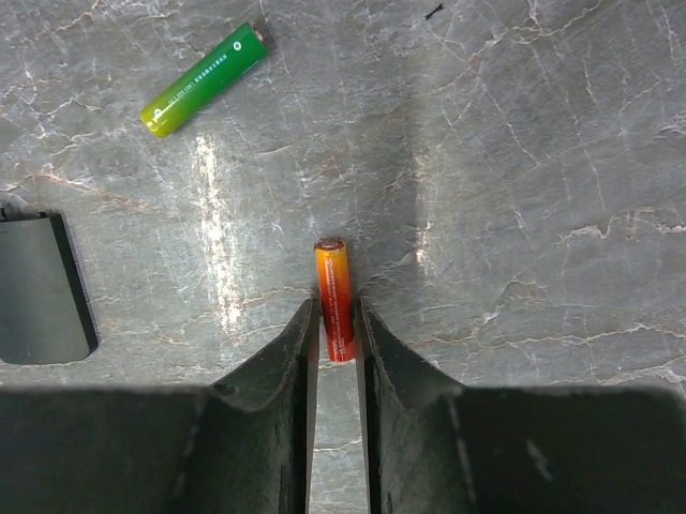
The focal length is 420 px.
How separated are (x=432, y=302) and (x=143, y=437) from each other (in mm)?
128

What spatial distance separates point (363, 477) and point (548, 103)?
0.159m

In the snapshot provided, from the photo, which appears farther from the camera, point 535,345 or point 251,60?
point 535,345

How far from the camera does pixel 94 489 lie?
3.0 centimetres

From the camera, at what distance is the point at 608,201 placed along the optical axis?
0.136m

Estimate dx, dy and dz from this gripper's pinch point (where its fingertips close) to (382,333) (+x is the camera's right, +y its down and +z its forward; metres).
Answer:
(0.013, 0.002, -0.040)

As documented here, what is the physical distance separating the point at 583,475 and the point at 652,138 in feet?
0.452

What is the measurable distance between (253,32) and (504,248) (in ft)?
0.341

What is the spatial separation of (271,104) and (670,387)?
178 millimetres

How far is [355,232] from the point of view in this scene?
0.470ft

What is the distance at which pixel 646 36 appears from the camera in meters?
0.121

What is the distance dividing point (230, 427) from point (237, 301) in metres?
0.115

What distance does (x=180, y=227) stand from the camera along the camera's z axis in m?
0.145

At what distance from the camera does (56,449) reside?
3.2cm

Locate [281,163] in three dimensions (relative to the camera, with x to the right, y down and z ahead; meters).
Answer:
(-0.020, -0.031, 0.137)

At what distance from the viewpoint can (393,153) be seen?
13.4 cm

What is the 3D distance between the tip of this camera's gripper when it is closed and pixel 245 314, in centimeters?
3.4

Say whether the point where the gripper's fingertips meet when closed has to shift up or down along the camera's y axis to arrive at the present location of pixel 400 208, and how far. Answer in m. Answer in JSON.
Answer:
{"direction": "up", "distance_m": 0.035}

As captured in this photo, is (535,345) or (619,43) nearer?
(619,43)

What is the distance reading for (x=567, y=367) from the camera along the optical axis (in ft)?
0.514

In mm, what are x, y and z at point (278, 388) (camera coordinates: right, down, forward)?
(-11, 23, 75)

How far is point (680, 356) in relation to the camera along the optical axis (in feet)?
0.502

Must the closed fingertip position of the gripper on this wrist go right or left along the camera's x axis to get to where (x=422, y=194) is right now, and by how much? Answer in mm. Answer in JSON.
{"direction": "right", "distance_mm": 29}

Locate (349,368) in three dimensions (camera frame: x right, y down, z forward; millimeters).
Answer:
(3, 43, 161)
